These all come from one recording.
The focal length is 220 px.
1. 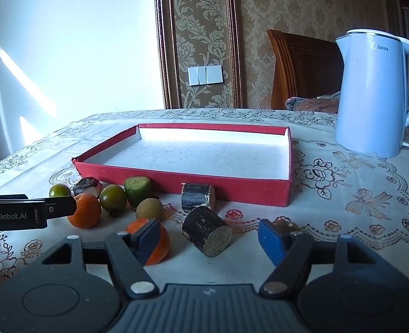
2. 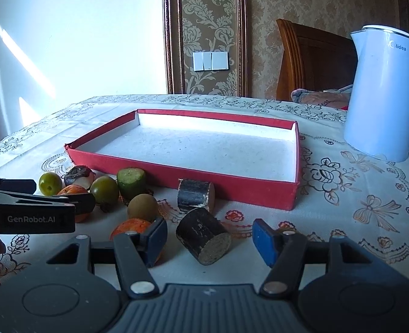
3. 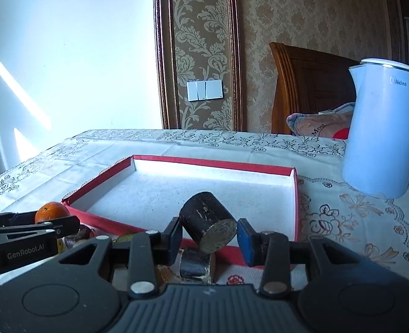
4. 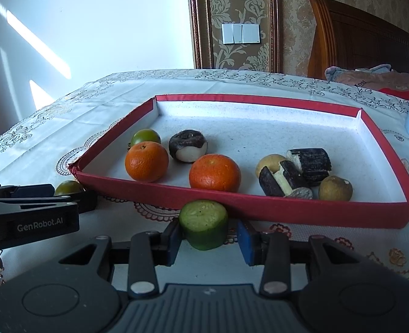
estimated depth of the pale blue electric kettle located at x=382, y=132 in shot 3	28.3 centimetres
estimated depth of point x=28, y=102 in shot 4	77.1 centimetres
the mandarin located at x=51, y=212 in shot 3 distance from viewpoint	18.3 centimetres
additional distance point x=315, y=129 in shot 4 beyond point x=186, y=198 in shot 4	10.8 centimetres
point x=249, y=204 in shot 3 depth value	32.5 centimetres
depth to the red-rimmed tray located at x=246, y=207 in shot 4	15.9 centimetres
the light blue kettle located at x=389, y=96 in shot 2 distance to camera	26.8 centimetres
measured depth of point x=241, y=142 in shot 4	26.8 centimetres
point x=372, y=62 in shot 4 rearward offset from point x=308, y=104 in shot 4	75.5 centimetres
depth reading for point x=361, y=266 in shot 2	5.6 centimetres
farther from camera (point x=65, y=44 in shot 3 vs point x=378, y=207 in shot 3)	point x=65, y=44 in shot 3
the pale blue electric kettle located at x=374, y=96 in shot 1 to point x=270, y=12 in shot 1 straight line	112.5 centimetres
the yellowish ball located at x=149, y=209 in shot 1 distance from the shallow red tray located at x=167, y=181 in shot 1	5.3 centimetres
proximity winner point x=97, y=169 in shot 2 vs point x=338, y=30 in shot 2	point x=97, y=169 in shot 2
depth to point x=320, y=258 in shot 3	6.6 centimetres
